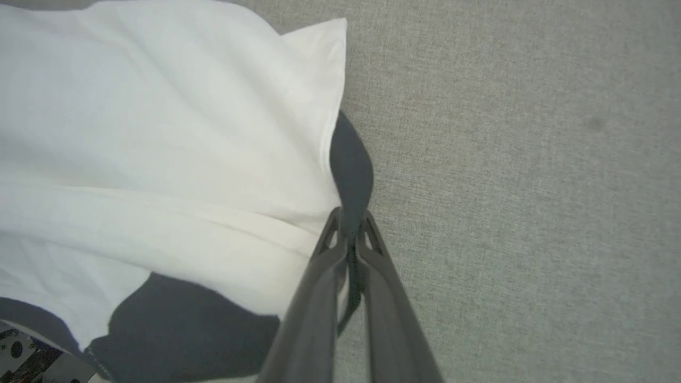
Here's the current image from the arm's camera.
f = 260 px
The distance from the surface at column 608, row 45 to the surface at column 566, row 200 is 10.7 centimeters.
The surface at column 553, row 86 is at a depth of 15.3 centimeters.
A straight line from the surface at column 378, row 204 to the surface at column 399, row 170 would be 2.3 centimeters long.
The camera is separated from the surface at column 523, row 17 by 16.1 centimeters.
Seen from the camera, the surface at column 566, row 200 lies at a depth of 14.1 centimeters.
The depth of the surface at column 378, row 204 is 14.4 centimeters.
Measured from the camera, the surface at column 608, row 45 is 15.4 centimeters away.
